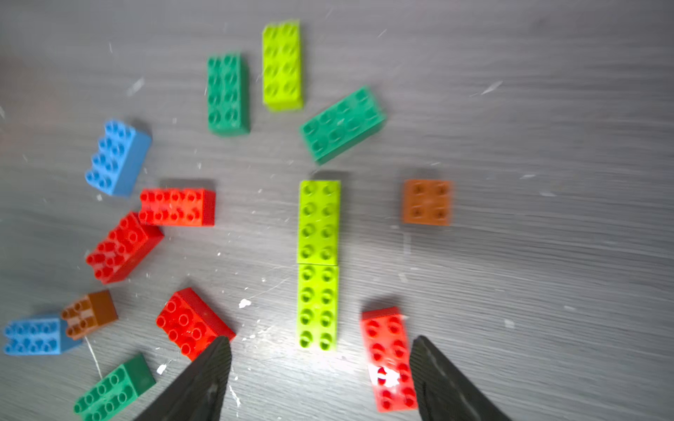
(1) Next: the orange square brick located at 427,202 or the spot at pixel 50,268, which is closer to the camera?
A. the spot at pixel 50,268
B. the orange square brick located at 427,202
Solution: B
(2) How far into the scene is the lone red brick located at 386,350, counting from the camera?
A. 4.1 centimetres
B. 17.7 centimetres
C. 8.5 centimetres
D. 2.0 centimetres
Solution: B
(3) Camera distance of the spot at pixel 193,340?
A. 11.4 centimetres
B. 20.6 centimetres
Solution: B
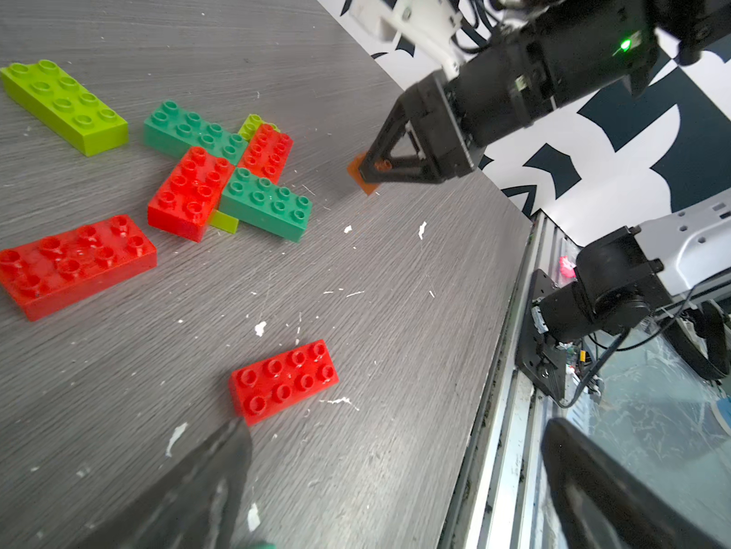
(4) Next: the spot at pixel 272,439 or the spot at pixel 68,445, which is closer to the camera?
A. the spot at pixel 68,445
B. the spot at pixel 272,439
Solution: A
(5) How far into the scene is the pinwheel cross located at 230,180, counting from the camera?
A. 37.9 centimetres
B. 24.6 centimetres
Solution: B
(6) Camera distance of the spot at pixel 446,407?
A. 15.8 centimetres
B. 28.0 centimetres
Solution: B
